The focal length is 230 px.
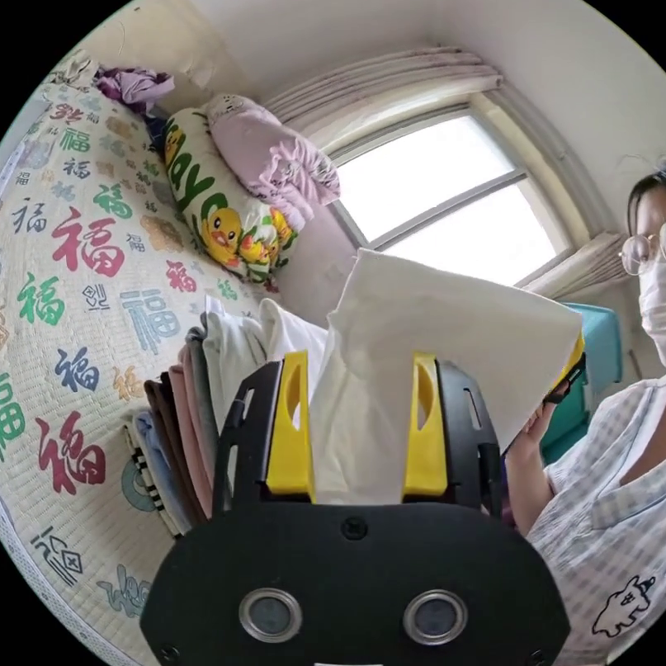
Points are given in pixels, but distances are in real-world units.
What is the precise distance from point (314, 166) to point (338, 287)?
635 millimetres

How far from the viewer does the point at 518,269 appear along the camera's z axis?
1130 mm

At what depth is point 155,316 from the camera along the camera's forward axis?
0.437 m

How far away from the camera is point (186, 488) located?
23.8cm

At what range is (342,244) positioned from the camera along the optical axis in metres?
1.210

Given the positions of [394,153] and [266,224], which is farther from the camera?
[394,153]

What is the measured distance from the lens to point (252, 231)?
75.9 centimetres

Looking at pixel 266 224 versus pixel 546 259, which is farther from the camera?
pixel 546 259

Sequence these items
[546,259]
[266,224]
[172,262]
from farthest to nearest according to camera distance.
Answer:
[546,259], [266,224], [172,262]

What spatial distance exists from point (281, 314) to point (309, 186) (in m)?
0.751

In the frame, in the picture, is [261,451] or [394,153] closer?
[261,451]

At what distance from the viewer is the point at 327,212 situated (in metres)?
1.206

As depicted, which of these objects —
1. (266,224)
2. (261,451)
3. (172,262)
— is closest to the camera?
(261,451)

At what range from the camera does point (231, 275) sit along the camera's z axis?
0.913m

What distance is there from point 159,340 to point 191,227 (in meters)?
0.538

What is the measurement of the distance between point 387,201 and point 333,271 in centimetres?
62.6

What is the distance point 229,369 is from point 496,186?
181.5 centimetres

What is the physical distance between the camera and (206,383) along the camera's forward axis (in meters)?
0.281

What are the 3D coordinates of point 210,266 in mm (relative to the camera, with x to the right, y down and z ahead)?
(-461, -251, 793)

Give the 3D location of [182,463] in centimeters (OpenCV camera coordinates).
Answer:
(-20.8, 16.9, 24.6)

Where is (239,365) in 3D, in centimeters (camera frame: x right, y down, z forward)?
(-11.8, 3.9, 28.0)

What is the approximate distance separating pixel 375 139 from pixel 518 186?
106.2 centimetres

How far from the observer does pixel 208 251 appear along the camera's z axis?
0.777 metres
